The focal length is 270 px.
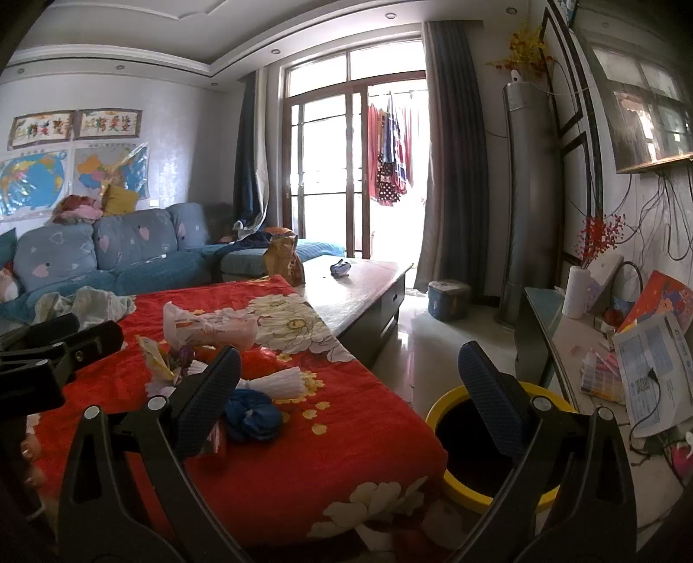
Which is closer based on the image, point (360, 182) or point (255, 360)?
point (255, 360)

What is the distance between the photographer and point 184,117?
2.56 meters

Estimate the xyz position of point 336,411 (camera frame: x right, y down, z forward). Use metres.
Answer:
(-0.012, 0.159, 0.285)

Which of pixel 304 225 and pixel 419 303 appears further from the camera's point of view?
pixel 304 225

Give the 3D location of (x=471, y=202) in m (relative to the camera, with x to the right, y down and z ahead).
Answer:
(0.967, -0.566, 1.864)

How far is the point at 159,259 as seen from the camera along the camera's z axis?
1.99 metres

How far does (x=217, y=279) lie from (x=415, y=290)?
177.7 centimetres

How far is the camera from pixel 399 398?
1.002 feet

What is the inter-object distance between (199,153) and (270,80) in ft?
4.39

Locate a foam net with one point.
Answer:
(277, 383)

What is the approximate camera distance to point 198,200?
3017 millimetres

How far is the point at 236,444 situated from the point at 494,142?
2.31 metres

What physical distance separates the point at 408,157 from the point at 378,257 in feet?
3.95

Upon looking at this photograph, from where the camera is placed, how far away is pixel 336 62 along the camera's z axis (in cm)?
233.8

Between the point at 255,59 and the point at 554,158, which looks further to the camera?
the point at 255,59

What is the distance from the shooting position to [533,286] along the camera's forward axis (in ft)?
5.10

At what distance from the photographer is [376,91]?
2.39 m

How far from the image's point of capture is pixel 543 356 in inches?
26.53
